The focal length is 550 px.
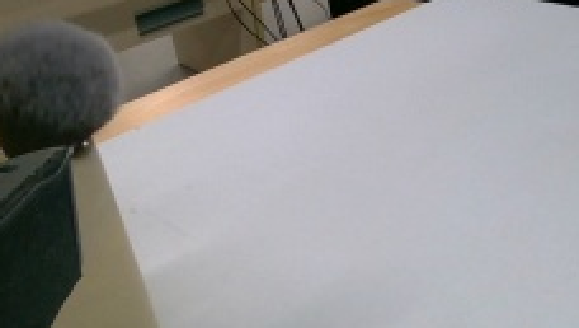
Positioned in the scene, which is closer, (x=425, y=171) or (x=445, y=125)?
(x=425, y=171)

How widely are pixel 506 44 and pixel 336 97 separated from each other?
16.1cm

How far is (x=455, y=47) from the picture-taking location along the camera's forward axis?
0.47 metres

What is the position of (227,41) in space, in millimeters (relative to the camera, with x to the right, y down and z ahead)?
(-202, -396, 1762)

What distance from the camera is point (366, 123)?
1.238 ft

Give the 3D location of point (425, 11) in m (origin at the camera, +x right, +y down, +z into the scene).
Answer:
(0.138, -0.155, 0.555)

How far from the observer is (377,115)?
1.263 feet

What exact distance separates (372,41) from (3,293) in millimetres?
464

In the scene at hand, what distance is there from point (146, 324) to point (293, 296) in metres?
0.08

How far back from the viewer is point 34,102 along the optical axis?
13.3 centimetres

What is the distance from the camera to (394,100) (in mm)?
401

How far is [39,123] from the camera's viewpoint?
136mm

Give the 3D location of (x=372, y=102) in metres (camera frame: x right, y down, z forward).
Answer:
(0.060, -0.045, 0.403)

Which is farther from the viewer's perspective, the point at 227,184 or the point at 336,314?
the point at 227,184

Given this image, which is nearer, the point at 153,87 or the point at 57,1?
the point at 57,1

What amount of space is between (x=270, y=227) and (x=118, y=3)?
130.4 cm

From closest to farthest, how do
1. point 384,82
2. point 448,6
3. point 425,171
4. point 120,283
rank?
point 120,283, point 425,171, point 384,82, point 448,6

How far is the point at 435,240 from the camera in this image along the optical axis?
272 mm

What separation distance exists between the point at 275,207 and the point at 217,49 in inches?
62.28

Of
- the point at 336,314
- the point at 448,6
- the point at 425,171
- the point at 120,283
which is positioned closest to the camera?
the point at 120,283

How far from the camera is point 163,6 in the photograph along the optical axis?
4.986 ft

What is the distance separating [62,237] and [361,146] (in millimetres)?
279

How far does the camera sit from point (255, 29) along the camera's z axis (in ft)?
5.71
